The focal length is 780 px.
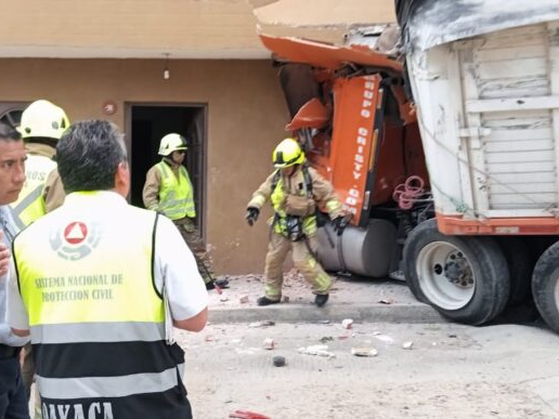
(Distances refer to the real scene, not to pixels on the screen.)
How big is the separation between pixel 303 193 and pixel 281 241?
55 centimetres

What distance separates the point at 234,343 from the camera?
7.01 metres

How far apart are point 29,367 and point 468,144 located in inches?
159

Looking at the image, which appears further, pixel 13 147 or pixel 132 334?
pixel 13 147

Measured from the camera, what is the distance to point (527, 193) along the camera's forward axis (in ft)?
21.6

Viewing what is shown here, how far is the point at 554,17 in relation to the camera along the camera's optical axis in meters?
5.89

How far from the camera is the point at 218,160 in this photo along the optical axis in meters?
9.59

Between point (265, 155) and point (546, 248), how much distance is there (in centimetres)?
365

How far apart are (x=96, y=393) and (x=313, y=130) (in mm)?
7174

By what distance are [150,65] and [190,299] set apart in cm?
755

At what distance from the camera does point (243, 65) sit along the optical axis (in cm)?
951

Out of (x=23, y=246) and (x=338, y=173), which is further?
(x=338, y=173)

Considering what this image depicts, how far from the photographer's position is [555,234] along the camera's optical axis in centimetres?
665

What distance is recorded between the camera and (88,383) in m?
2.19

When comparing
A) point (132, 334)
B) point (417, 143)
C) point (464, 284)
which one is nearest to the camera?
point (132, 334)

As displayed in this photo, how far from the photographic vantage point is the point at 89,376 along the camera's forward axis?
218 cm

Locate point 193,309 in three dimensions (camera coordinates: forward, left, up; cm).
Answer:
(224, 25, -29)

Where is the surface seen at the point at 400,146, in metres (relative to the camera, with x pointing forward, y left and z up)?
(9.36, -1.43, 0.75)

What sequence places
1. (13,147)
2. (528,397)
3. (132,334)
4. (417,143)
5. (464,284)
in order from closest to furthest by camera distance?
(132,334) < (13,147) < (528,397) < (464,284) < (417,143)

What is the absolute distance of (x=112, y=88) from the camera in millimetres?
9375

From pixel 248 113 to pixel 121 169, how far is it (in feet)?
24.1

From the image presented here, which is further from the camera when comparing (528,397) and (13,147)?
(528,397)

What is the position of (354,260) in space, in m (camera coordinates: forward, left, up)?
(8.83, -0.84, -0.57)
